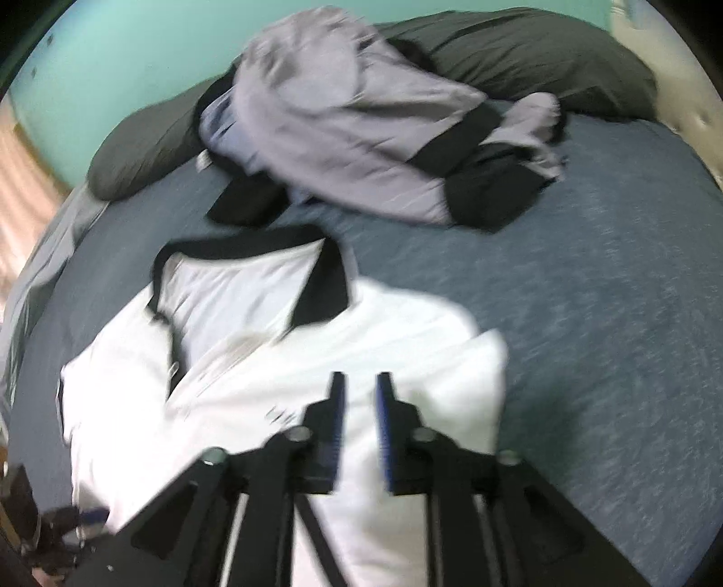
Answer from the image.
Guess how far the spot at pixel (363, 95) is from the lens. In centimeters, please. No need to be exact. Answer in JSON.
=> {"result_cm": 24}
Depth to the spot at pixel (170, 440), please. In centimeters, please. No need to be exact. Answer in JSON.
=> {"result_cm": 18}
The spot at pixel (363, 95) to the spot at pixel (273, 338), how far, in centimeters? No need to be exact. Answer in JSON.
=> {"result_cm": 27}
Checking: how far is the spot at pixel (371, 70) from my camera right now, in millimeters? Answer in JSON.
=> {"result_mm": 287}
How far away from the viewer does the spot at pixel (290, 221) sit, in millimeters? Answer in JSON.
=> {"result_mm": 321}
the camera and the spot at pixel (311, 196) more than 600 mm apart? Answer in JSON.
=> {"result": false}
